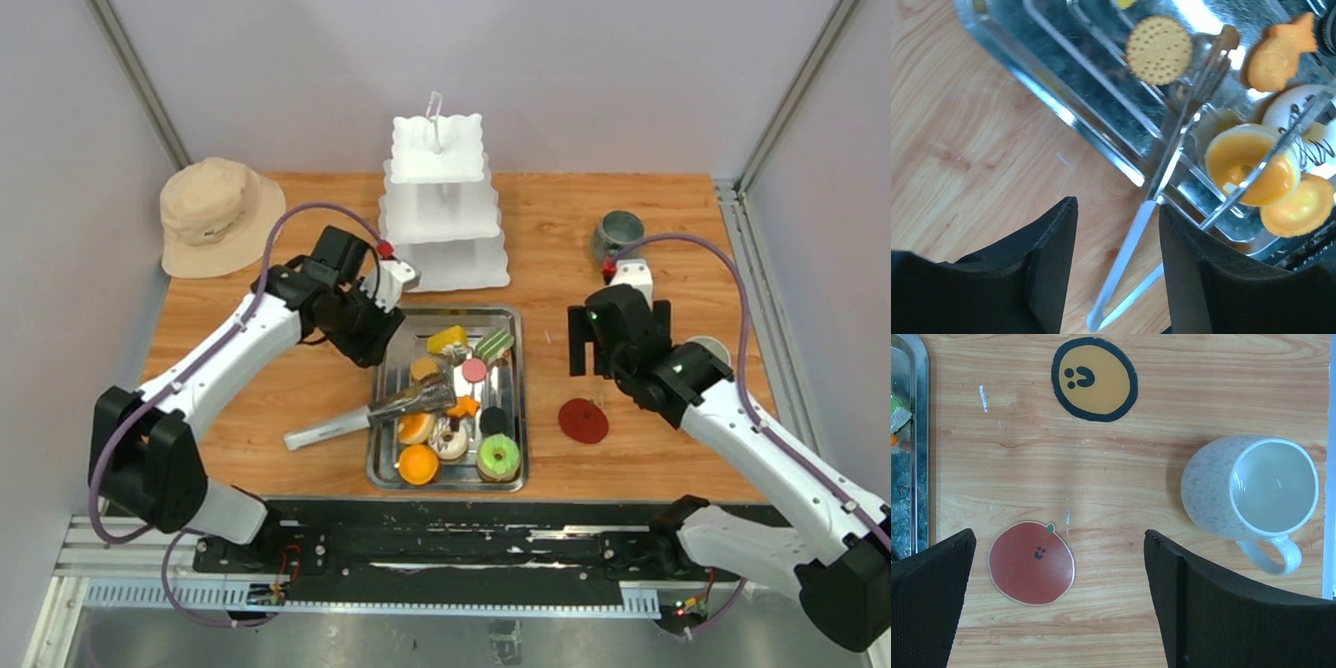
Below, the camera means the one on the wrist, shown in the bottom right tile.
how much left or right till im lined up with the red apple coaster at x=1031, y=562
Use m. left by 0.03 m
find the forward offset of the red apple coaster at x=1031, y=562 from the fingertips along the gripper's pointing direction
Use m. approx. 0.06 m
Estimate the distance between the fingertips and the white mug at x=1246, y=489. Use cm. approx. 24 cm
